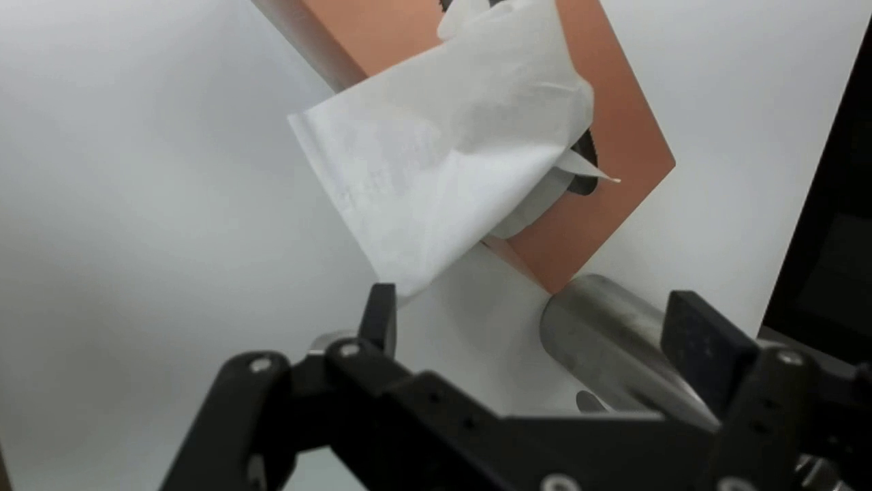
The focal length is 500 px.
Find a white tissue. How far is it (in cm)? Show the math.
Position in the image: (442, 163)
Endpoints: (338, 211), (572, 64)
Apparent size = sqrt((572 - 338)**2 + (211 - 64)**2) = 276 px
Actual size ~ 9.5 cm
Distance = focal length * actual size / apparent size = 500 * 9.5 / 276 = 17.2 cm
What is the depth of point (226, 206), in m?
0.327
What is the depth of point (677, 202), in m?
0.517
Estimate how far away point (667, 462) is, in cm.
8.5
